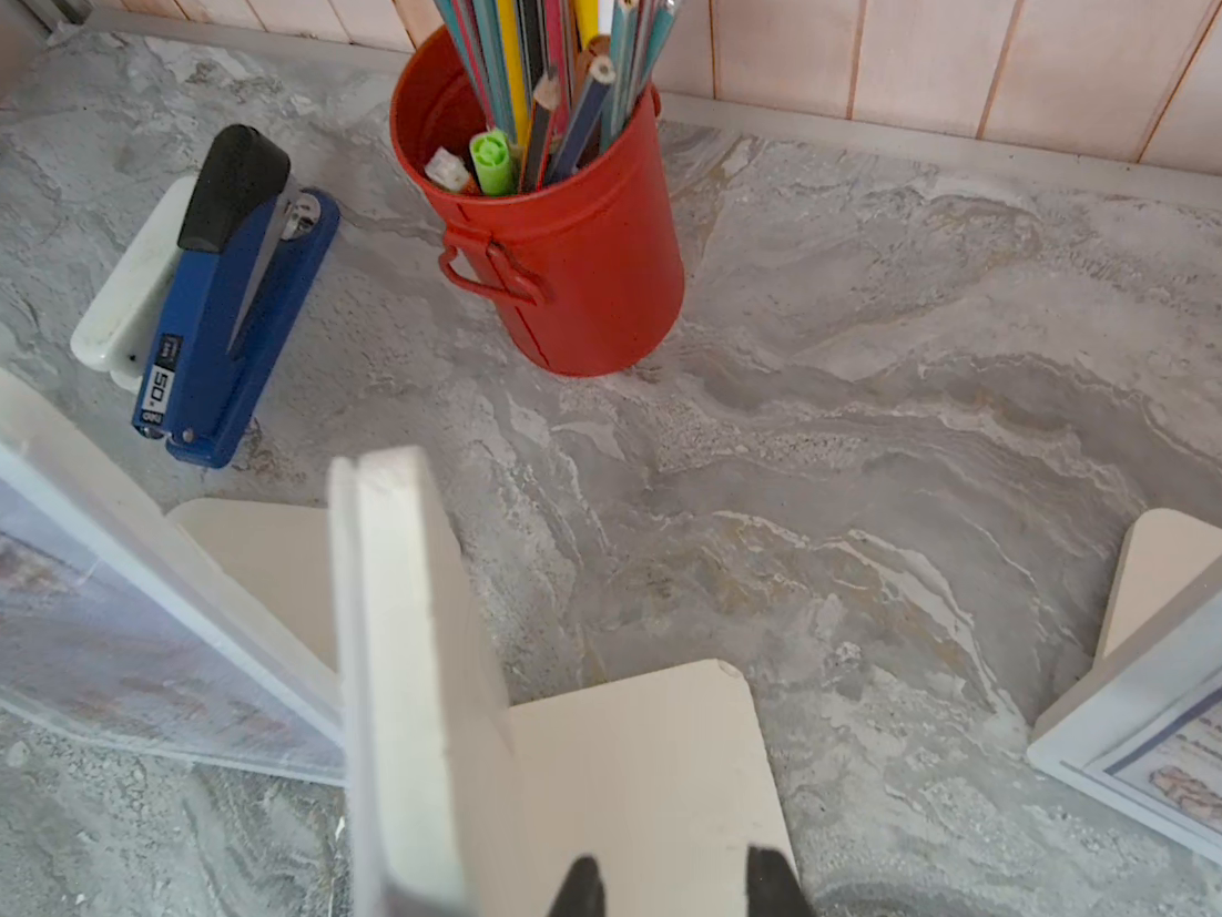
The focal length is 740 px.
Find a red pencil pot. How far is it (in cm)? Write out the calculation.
Position in the image: (573, 269)
Edge pixels: (436, 215), (666, 180)
Size in pixels = √((666 - 436)² + (215 - 180)²) = 233 px
Real size ≈ 8.6 cm
Distance = focal length × real size / size in pixels = 740 × 8.6 / 233 = 27.3 cm
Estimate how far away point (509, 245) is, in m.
0.269
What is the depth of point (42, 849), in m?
0.315
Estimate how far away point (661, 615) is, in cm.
31.2
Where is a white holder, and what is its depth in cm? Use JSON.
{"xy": [8, 408], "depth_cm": 13.4}
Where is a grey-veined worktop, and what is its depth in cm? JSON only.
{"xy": [928, 419], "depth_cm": 32.5}
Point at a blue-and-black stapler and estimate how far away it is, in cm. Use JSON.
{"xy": [230, 314], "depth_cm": 36.0}
